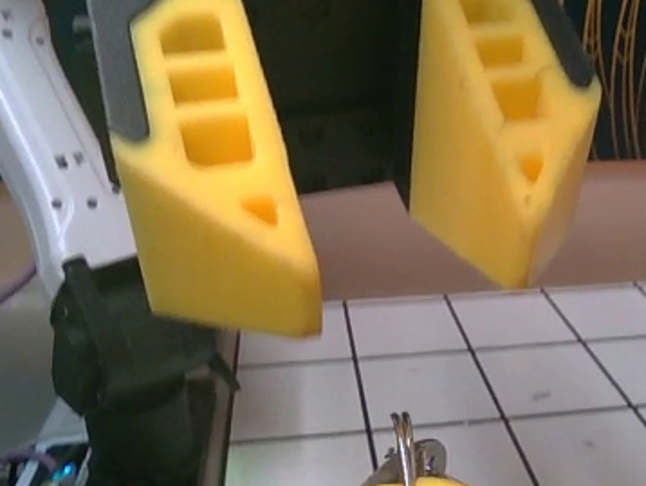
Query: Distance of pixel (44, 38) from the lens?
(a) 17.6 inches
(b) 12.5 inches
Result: a
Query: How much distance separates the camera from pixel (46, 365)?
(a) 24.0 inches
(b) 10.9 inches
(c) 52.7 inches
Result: a
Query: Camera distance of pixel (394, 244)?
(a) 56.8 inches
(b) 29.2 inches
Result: b
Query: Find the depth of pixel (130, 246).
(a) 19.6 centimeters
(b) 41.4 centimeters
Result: b
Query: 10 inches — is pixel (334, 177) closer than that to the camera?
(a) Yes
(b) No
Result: a
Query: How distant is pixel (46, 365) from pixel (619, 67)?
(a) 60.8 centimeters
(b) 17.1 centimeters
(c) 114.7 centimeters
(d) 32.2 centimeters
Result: a
